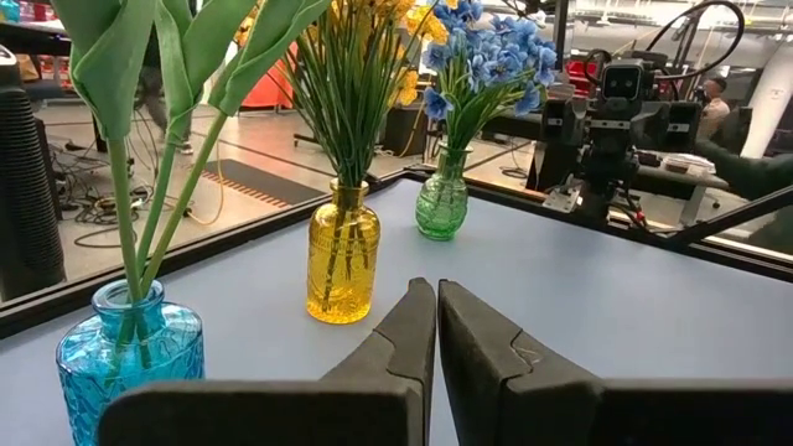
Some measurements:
**Starting at the stem at (117, 146) in the picture, would you move down or up to reach the yellow vase at (345, 223)?**
Down

**in the image, relative to the yellow vase at (345, 223), is the stem at (117, 146) left or right?**
Left

**If the gripper picked up the yellow vase at (345, 223), would it bring it closer to the camera or farther from the camera to place it at the stem at (117, 146)?**
Closer

**Is the yellow vase at (345, 223) under 10 cm across? (yes/no)**
Yes

